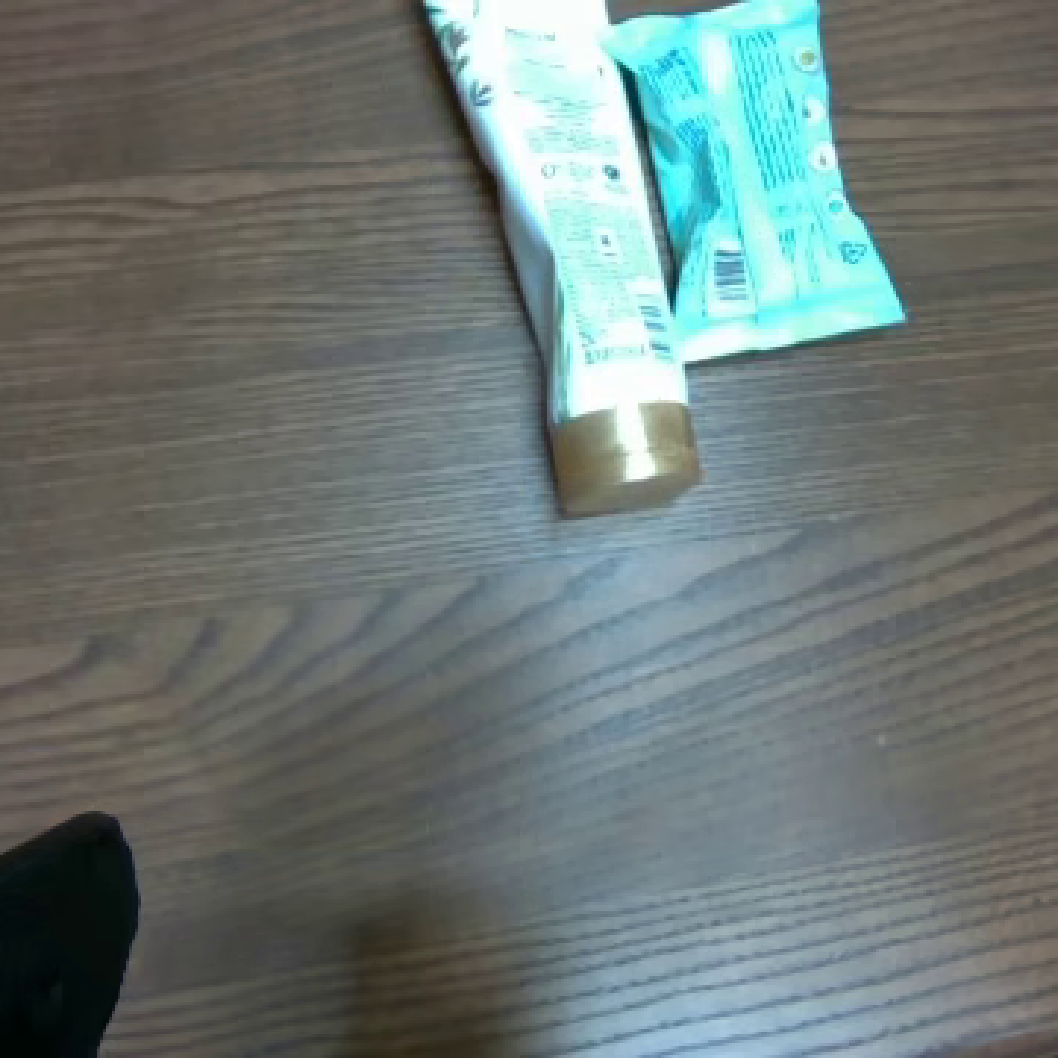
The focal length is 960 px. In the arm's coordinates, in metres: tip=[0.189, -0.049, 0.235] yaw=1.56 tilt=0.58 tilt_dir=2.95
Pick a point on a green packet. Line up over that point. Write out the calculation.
Green packet: pixel (786, 283)
Spot straight below the gripper: (531, 706)
Gap right in the picture: about 0.086 m
Gap up in the picture: about 0.150 m
Picture right, in the arm's axes = (cos(yaw), sin(yaw)) = (cos(1.56), sin(1.56)) = (0.011, 1.000)
Picture up, in the arm's axes = (-sin(yaw), cos(yaw)) = (-1.000, 0.011)
Move = gap right * picture right + gap up * picture up = 0.086 * (0.011, 1.000) + 0.150 * (-1.000, 0.011) = (-0.149, 0.088) m
New position = tip + move = (0.189, -0.049) + (-0.149, 0.088) = (0.040, 0.039) m
Length of the move = sqrt((-0.149)^2 + 0.088^2) = 0.173 m
Lined up before moving (within 0.02 m)? 0.173 >= 0.02, so no
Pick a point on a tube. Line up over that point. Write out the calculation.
Tube: pixel (518, 45)
Spot straight below the gripper: (531, 706)
Gap right in the picture: about -0.010 m
Gap up in the picture: about 0.229 m
Picture right, in the arm's axes = (cos(yaw), sin(yaw)) = (cos(1.56), sin(1.56)) = (0.011, 1.000)
Picture up, in the arm's axes = (-sin(yaw), cos(yaw)) = (-1.000, 0.011)
Move = gap right * picture right + gap up * picture up = -0.010 * (0.011, 1.000) + 0.229 * (-1.000, 0.011) = (-0.229, -0.007) m
New position = tip + move = (0.189, -0.049) + (-0.229, -0.007) = (-0.040, -0.056) m
Length of the move = sqrt((-0.229)^2 + (-0.007)^2) = 0.229 m
Lined up before moving (within 0.02 m)? 0.229 >= 0.02, so no
